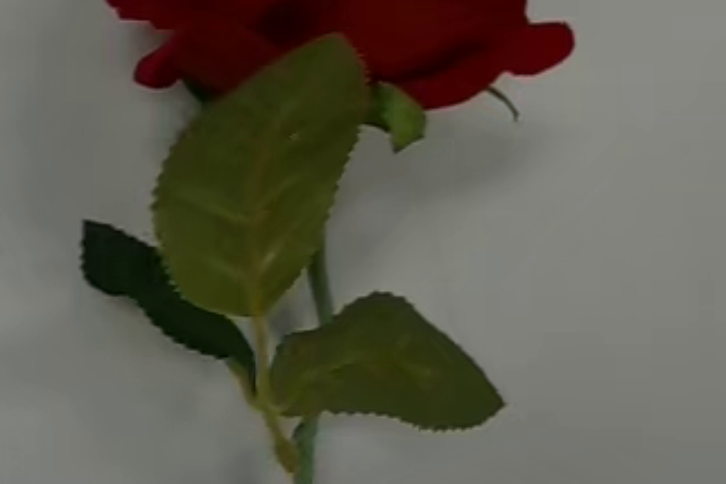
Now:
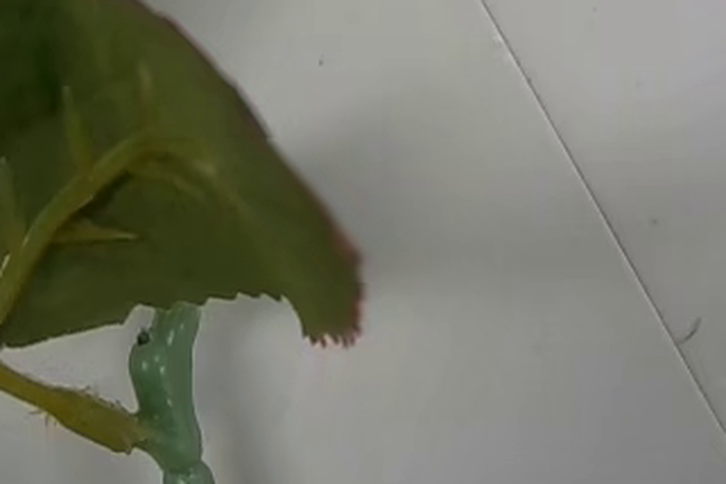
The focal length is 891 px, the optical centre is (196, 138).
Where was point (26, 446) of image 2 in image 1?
[209, 469]
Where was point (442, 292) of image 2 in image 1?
[410, 431]
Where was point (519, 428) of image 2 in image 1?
out of view
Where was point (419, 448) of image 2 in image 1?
out of view
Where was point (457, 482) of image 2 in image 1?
out of view
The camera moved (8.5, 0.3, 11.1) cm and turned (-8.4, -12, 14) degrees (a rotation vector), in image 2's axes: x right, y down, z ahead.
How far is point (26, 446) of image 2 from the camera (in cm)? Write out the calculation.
In image 1: (209, 469)
Lens distortion: small
With the camera's turn undone = (209, 469) rotated by (8.4, 12, -14) degrees = (457, 301)
Shift in x = 457 - 26 = 431 px
Pixels from centre = 457 - 196 = 261 px
Depth = (focal length * move right - pixels from centre * move ahead) / shift = (891 * 8.5 - 261 * 11.1) / 431 = (7573.5 - 2897.1) / 431 = 4676.4 / 431 = 10.9 cm
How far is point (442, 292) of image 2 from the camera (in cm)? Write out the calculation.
In image 1: (410, 431)
Lens distortion: small
With the camera's turn undone = (410, 431) rotated by (8.4, 12, -14) degrees = (662, 225)
Shift in x = 662 - 442 = 220 px
Pixels from centre = 662 - 196 = 466 px
Depth = (focal length * move right - pixels from centre * move ahead) / shift = (891 * 8.5 - 466 * 11.1) / 220 = (7573.5 - 5172.6) / 220 = 2400.9 / 220 = 10.9 cm
